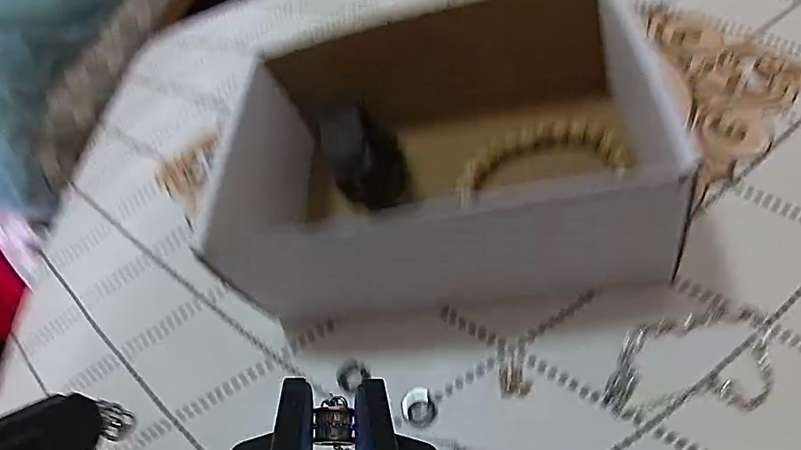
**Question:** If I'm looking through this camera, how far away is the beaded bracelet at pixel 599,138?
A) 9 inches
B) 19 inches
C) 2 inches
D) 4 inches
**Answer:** A

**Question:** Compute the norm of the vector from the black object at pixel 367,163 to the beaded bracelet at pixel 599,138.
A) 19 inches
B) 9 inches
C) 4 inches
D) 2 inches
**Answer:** C

